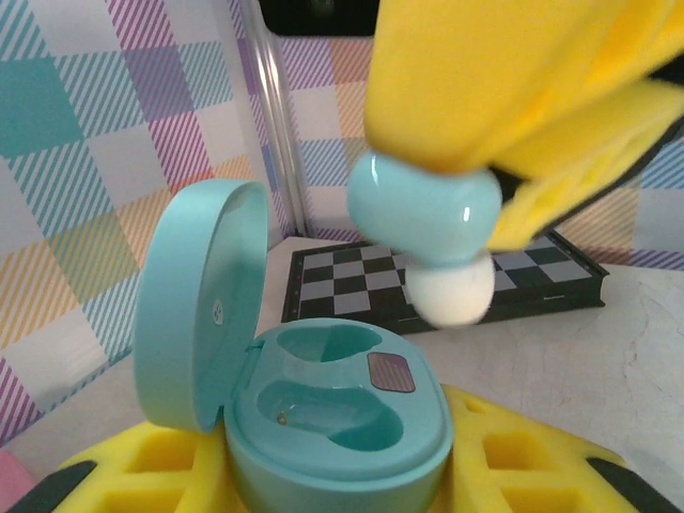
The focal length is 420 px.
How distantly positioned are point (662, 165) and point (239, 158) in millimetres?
609

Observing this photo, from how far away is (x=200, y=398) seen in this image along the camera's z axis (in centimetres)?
6.3

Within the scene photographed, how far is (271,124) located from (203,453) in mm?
750

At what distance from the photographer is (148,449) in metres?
0.065

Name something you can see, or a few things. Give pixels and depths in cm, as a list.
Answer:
- teal charging case [331,412]: 7.4 cm
- pale-blue earbud [422,214]: 5.2 cm

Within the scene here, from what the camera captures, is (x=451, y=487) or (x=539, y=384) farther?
(x=539, y=384)

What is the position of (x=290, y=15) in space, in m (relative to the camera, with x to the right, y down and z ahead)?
(-0.015, -0.078, 0.133)

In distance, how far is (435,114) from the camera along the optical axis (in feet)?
0.161

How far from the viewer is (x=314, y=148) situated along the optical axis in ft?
2.524

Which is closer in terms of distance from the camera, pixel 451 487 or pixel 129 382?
pixel 451 487

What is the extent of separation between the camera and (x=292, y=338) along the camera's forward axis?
9.8 centimetres

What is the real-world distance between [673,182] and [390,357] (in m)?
0.621

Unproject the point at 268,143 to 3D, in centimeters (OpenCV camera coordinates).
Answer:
(-12.4, -21.1, 77.4)

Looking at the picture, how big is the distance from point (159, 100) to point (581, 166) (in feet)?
1.992

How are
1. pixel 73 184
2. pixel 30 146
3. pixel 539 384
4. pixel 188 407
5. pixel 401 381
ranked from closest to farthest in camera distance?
pixel 188 407 < pixel 401 381 < pixel 539 384 < pixel 30 146 < pixel 73 184

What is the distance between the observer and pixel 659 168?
53.0 cm

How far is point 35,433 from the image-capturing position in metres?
0.424

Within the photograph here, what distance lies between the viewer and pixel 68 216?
18.82 inches
